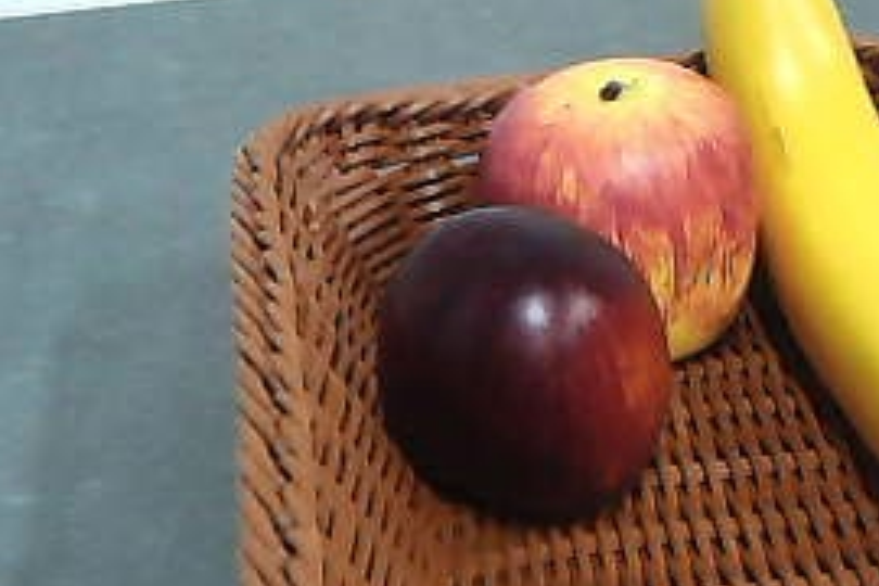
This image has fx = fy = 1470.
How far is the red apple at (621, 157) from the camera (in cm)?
36.0
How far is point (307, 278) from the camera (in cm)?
33.3
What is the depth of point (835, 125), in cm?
36.0
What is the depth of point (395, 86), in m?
0.580
